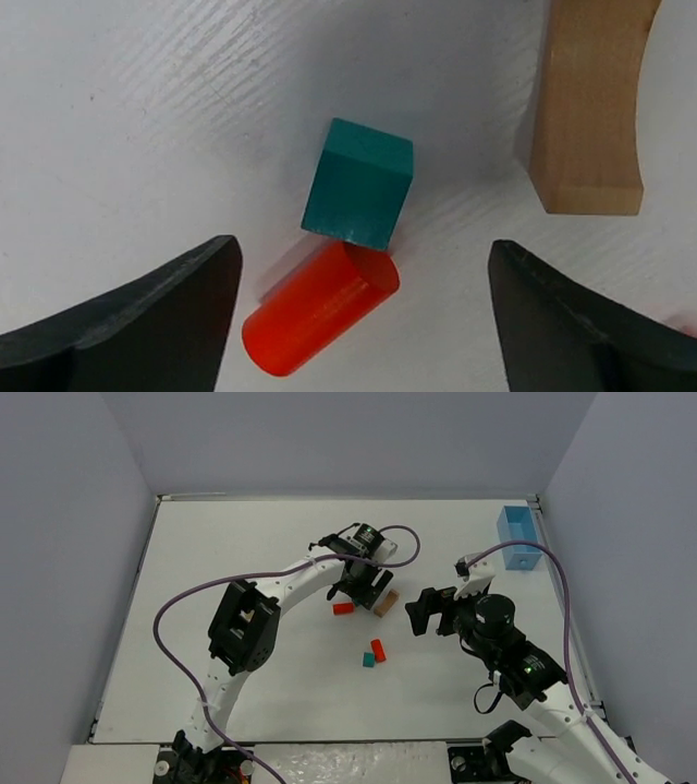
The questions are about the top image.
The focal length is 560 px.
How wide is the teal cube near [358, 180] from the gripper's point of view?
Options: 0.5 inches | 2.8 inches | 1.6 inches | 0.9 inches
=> 0.9 inches
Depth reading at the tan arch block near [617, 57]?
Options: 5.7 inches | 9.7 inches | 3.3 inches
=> 5.7 inches
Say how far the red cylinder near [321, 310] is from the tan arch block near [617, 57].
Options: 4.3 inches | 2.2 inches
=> 4.3 inches
